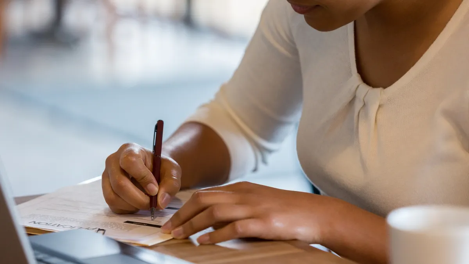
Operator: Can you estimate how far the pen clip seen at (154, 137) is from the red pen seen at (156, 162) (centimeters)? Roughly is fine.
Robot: 3 centimeters
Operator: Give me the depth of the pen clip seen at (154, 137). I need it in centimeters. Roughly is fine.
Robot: 111 centimeters
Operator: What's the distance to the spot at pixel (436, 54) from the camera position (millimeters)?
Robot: 1029 millimeters
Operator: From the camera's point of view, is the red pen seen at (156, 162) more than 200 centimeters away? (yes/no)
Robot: no
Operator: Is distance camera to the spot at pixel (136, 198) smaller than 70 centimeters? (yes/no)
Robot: no
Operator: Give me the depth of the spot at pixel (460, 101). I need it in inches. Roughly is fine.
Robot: 39 inches
